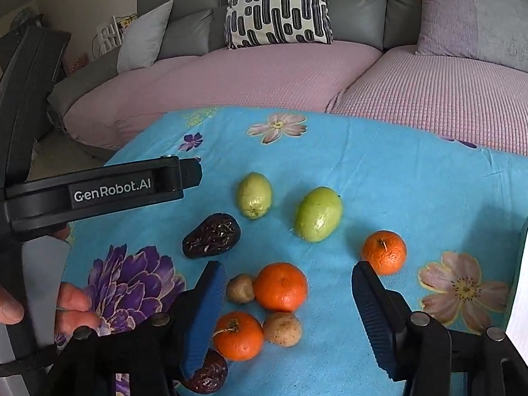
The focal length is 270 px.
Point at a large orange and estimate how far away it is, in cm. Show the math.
Position in the image: (279, 284)
Edge pixels: (253, 287), (308, 287)
Size in pixels = 308 − 253 = 55 px
Physical size ≈ 3.9 cm
Depth = focal length × physical size ÷ size in pixels = 270 × 3.9 ÷ 55 = 19.1 cm
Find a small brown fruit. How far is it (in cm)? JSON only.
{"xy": [281, 329], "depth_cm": 16.4}
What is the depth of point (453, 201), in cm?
23.2
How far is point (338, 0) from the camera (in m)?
0.732
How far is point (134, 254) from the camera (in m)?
0.250
